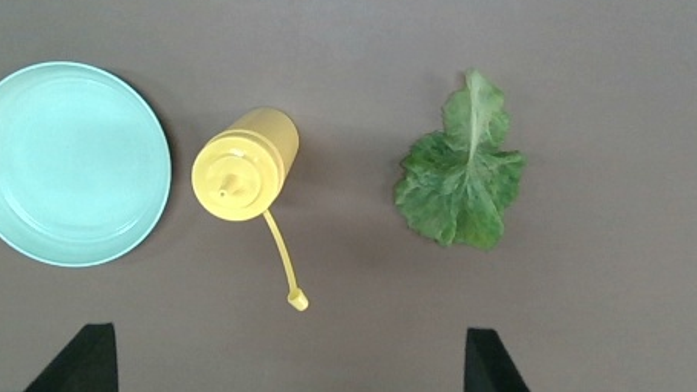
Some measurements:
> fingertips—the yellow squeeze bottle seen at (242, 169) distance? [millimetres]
248 millimetres
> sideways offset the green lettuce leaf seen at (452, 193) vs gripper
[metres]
0.125 metres to the right
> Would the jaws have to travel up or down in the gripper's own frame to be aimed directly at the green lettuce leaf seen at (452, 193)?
down
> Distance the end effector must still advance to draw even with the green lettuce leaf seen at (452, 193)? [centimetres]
39.6 centimetres
